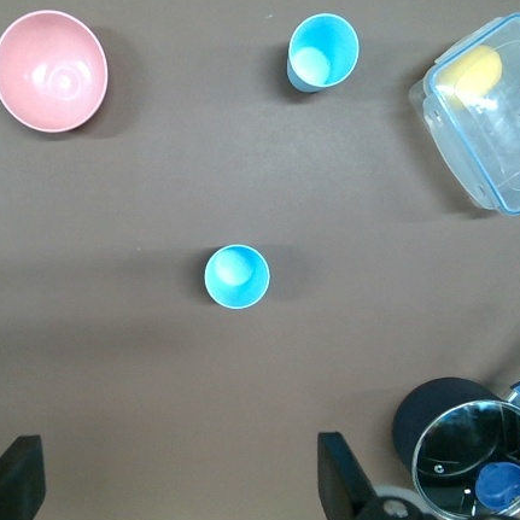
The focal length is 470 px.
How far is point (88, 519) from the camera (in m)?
0.694
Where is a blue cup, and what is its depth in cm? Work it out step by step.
Position in the image: (323, 51)
Opposite edges: (323, 13), (323, 88)
Span in pixels = 88 − 13 = 75 px
Actual span ≈ 9.0 cm
Depth = focal length × actual span / span in pixels = 470 × 9.0 / 75 = 56.4 cm
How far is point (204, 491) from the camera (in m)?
0.685
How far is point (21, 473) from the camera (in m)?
0.132
